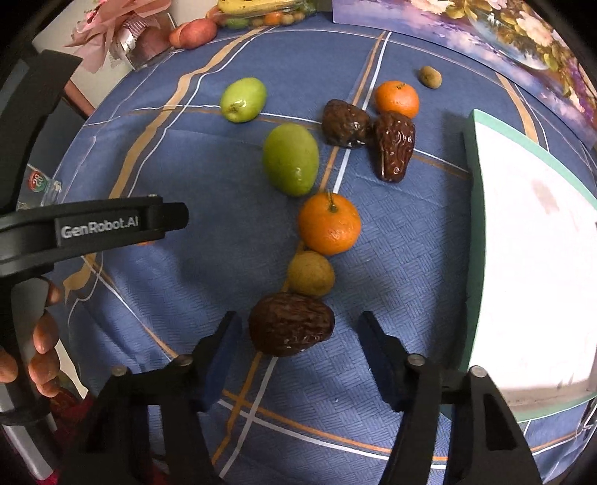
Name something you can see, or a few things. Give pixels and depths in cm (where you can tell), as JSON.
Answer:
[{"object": "dark wrinkled date", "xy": [291, 324], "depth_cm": 10.5}, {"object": "white tray", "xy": [533, 261]}, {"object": "small yellow-green fruit", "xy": [310, 273], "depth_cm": 11.7}, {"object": "clear container", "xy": [261, 13]}]

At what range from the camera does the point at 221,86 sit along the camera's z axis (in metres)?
0.20

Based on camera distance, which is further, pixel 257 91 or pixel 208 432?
pixel 257 91

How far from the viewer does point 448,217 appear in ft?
0.43

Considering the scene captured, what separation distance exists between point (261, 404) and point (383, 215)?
0.14m

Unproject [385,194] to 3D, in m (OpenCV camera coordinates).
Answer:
(0.059, -0.041, 0.142)

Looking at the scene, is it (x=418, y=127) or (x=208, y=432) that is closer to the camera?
(x=208, y=432)

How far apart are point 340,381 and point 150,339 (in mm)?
138

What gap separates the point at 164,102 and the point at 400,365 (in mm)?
357

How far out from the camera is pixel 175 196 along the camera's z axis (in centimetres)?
16.8

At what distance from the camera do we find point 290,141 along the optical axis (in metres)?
0.13

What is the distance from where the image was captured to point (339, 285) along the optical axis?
132 millimetres

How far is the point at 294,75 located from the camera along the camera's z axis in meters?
0.19

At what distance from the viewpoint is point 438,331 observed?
0.378 ft

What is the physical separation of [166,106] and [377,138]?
261 millimetres

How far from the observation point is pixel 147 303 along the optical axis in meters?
0.15

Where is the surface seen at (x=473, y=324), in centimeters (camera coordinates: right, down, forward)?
(9.3, 3.6, 9.1)

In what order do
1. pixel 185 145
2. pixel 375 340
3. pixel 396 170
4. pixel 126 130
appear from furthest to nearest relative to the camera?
pixel 126 130, pixel 185 145, pixel 396 170, pixel 375 340
